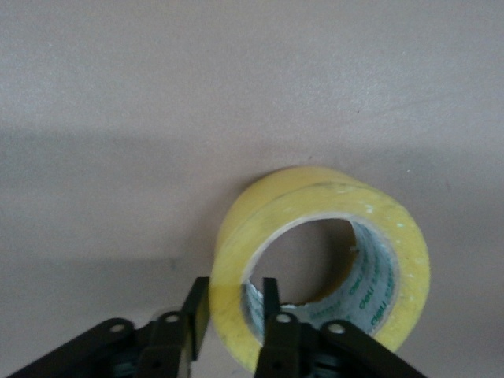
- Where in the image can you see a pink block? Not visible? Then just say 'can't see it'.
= can't see it
- tape visible? Answer yes or no.
= Yes
